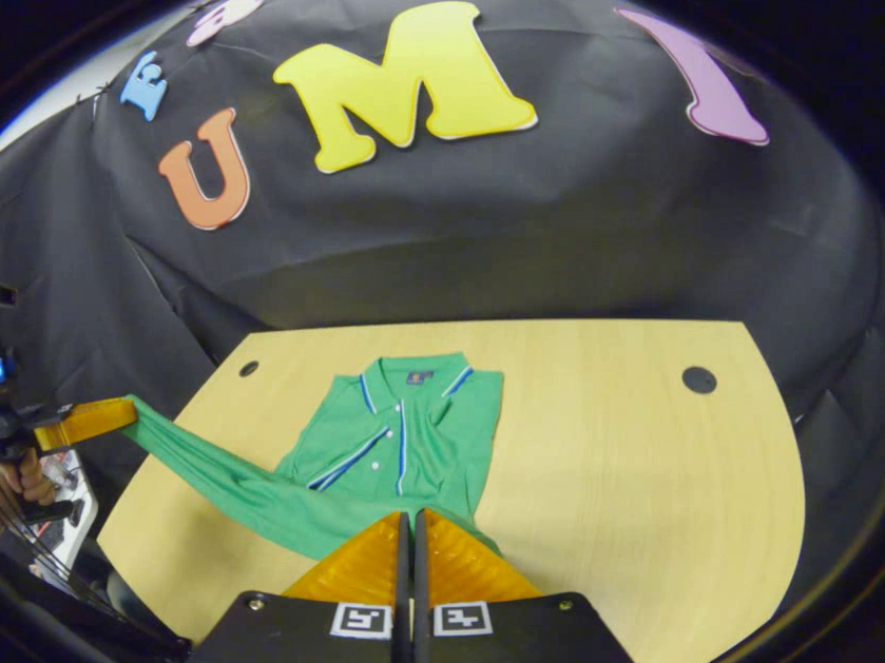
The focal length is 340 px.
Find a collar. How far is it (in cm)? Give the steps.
Pixel: (386, 386)
Opposite edges: (363, 389), (470, 365)
Apparent size = √((470 - 363)² + (389 - 365)²) = 110 px
True size ≈ 17.1 cm
Depth = focal length · true size / apparent size = 340 · 17.1 / 110 = 52.9 cm
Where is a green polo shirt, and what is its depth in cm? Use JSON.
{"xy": [390, 454], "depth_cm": 41.9}
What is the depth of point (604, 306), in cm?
48.8
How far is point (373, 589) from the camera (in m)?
0.08
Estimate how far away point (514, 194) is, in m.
0.39
